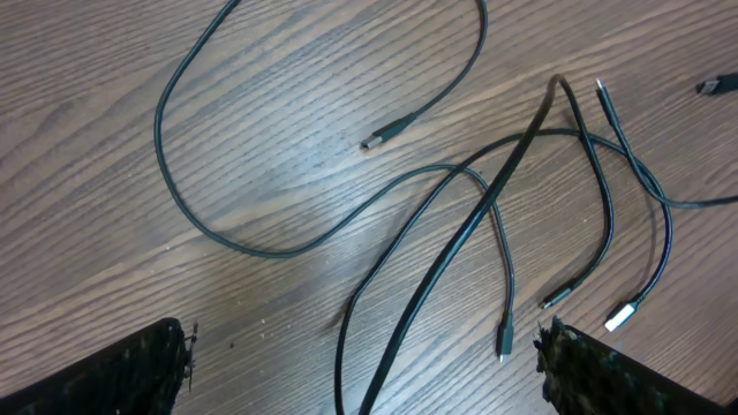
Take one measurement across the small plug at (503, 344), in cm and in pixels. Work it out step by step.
True size ≈ 4.1 cm
Edge pixels: (502, 362), (507, 314)
Size in pixels = √((507 - 502)² + (362 - 314)²) = 48 px
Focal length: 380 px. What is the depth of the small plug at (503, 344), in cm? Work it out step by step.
Depth = focal length × true size / size in pixels = 380 × 4.1 / 48 = 32.5 cm
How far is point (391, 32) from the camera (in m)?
0.303
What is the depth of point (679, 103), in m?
0.350
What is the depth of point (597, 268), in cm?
33.3
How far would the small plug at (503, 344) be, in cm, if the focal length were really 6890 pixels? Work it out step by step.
Depth = focal length × true size / size in pixels = 6890 × 4.1 / 48 = 588.5 cm
